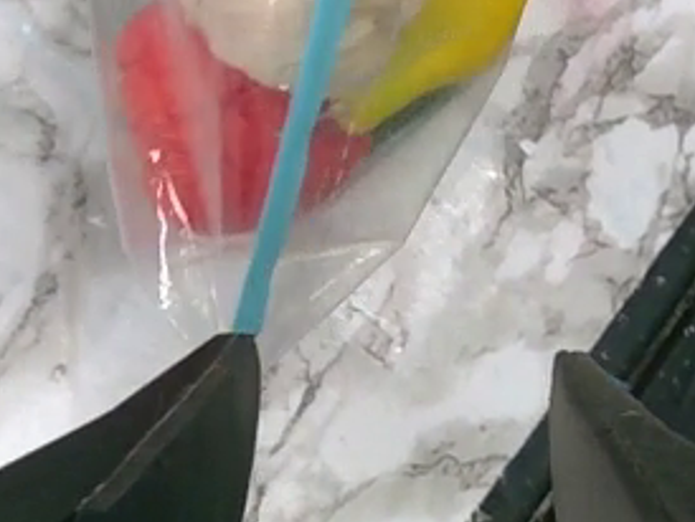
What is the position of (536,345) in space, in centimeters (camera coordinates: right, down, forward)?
(7.5, 3.3, 38.6)

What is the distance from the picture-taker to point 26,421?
0.333 meters

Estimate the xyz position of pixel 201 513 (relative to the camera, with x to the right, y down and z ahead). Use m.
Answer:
(-0.016, 0.029, 0.115)

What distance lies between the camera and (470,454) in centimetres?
37.5

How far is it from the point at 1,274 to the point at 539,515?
0.705ft

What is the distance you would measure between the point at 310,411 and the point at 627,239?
148 mm

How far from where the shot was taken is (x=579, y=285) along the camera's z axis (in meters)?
0.392

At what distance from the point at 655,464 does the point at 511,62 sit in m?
0.313

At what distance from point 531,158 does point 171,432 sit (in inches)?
11.98

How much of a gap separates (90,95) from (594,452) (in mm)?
278

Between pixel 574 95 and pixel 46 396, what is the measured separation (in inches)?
9.02

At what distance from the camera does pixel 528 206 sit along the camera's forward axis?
388 mm

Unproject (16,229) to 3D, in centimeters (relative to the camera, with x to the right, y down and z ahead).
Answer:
(-10.7, -1.0, 33.5)

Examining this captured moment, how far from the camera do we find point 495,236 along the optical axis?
0.384 metres

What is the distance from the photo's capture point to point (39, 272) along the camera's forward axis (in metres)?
0.336

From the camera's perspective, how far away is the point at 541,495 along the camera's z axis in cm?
38.3

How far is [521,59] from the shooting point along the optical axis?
0.391 m

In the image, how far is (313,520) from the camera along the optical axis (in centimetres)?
35.6
